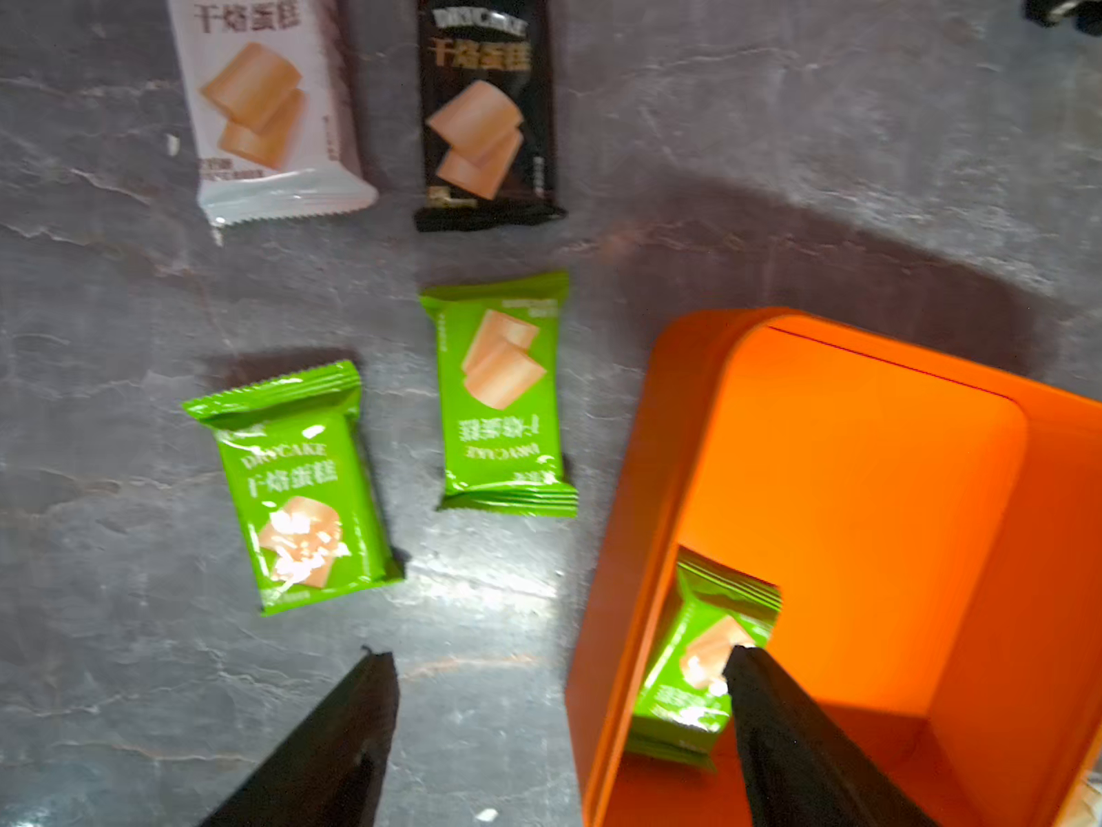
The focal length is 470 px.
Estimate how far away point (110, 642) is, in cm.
18.0
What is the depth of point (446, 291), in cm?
17.0
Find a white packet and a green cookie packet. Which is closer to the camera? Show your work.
White packet: pixel (259, 53), depth ≈ 14.1 cm
Green cookie packet: pixel (722, 610), depth ≈ 19.0 cm
Depths: 14.1 < 19.0
Closer: white packet
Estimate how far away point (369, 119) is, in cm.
16.2
